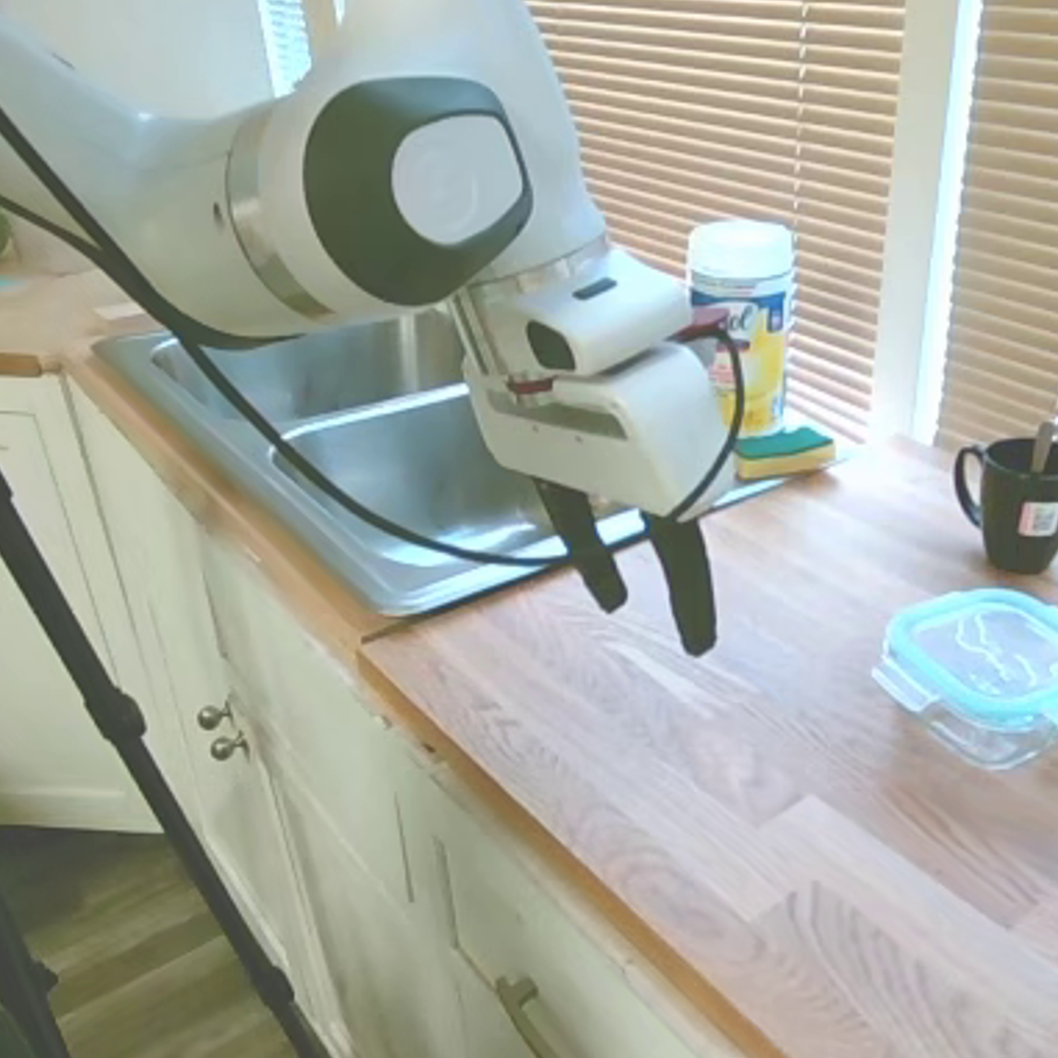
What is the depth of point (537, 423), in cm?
59.5
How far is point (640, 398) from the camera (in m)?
0.494
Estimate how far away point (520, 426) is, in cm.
61.3
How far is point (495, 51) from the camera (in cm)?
47.1
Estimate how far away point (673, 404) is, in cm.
50.2
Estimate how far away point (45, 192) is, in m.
0.425
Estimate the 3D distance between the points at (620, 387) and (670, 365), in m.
0.027
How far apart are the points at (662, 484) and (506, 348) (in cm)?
9.9
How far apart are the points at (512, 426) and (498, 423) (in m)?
0.017
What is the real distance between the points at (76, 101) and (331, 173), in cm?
11.8
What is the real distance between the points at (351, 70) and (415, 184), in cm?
5.6
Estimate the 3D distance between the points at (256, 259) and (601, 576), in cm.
28.5
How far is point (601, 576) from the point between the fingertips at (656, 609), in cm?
4.4
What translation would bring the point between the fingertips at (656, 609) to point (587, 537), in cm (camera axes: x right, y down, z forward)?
-4.2, -4.3, 0.7
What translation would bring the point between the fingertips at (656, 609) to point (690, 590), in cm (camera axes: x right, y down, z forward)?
2.0, -1.3, -5.7
